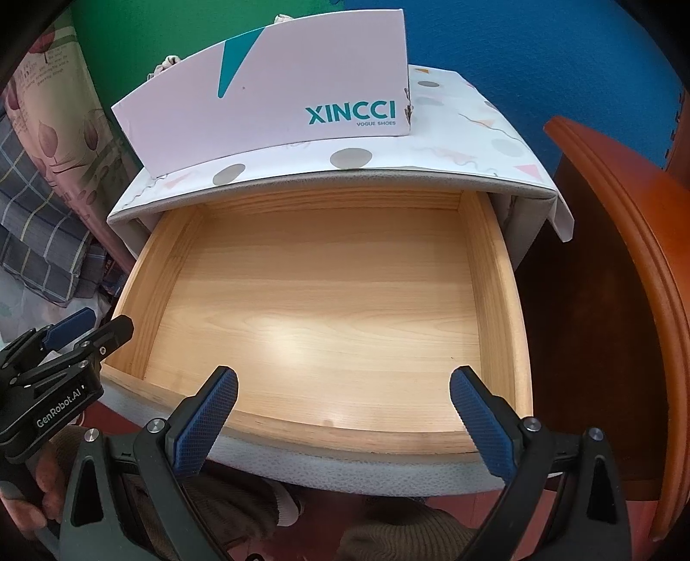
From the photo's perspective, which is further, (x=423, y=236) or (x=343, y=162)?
(x=423, y=236)

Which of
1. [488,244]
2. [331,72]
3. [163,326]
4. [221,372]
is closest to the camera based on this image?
[221,372]

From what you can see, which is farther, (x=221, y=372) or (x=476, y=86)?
(x=476, y=86)

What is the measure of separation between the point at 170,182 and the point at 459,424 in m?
0.37

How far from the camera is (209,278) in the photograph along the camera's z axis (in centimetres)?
32.7

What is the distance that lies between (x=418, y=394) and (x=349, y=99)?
0.26 metres

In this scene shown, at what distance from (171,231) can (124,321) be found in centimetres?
22.5

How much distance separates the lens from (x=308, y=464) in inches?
4.42

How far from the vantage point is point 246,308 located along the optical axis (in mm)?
298

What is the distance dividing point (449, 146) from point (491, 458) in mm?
215

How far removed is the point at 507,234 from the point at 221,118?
0.29 m

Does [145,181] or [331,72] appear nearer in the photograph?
[331,72]

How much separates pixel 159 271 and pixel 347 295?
0.26 metres

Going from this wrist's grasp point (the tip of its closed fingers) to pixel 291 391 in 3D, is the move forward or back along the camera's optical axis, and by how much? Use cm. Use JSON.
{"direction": "forward", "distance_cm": 11.5}

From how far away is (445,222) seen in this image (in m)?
0.32

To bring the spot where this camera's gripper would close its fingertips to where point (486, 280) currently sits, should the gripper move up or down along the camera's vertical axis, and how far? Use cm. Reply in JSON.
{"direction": "up", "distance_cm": 4.9}

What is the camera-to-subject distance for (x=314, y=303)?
290mm

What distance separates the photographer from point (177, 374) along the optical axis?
0.26 metres

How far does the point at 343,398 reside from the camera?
235 mm

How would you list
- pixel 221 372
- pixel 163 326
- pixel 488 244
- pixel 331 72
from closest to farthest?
1. pixel 221 372
2. pixel 331 72
3. pixel 488 244
4. pixel 163 326

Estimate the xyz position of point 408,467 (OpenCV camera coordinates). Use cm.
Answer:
(3.1, 8.3, 10.5)

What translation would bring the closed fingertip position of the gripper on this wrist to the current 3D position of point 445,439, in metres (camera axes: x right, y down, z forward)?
(0.062, 0.054, 0.010)

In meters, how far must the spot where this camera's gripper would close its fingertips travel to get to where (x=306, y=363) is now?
0.14

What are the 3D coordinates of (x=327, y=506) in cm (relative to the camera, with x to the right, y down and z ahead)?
(-3.6, 47.3, 45.4)

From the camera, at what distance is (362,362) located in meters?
0.25

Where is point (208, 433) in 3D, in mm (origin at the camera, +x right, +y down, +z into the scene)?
(-47, 48, 74)

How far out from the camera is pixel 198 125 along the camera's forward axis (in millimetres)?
188
